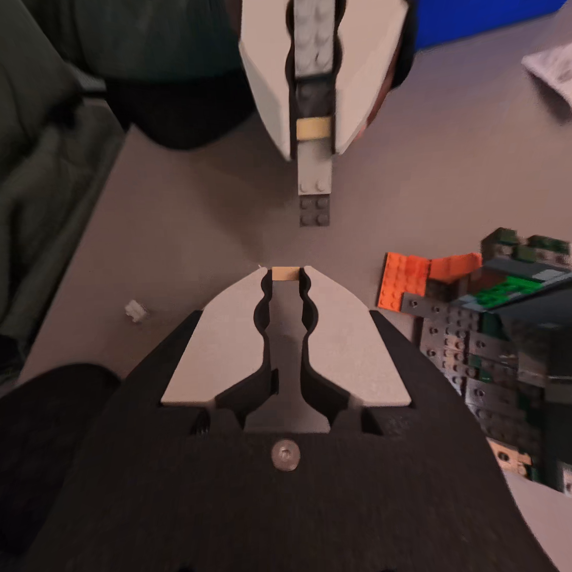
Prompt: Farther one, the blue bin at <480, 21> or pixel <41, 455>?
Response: The blue bin at <480, 21> is further.

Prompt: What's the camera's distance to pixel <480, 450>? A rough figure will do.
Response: Its depth is about 0.05 metres.

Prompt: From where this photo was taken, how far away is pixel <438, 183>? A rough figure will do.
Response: Its depth is about 0.22 metres.

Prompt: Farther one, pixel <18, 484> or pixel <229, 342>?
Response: Pixel <18, 484> is further away.

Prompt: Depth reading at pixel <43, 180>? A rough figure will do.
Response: It's roughly 0.19 metres from the lens.

